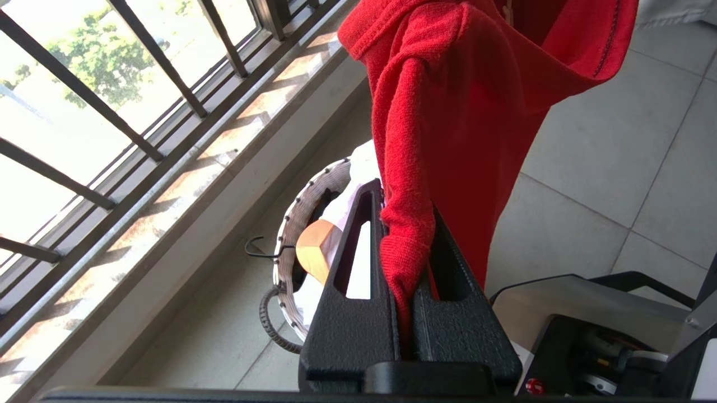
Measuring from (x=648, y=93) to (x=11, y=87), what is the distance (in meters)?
1.528

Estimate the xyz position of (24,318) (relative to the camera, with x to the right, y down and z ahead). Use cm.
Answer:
(-61.6, 20.3, 66.1)

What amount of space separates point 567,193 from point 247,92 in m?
0.886

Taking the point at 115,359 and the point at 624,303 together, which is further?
the point at 115,359

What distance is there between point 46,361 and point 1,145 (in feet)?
1.317

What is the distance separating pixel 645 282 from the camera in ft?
2.289

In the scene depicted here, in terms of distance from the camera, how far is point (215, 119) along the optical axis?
797mm

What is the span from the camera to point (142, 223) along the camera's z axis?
0.750 m

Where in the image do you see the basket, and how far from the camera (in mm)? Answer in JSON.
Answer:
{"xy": [302, 213], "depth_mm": 695}

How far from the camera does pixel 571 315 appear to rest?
0.655m

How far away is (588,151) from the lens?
1058 mm

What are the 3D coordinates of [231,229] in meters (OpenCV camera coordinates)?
(-0.338, 0.057, 0.954)

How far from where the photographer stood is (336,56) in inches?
35.73

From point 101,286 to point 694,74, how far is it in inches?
67.08

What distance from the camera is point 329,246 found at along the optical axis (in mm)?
653

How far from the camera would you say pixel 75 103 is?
0.599 meters

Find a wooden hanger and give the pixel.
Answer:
[317,251]

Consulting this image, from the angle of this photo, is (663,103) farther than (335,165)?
Yes

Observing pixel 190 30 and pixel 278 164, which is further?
pixel 278 164
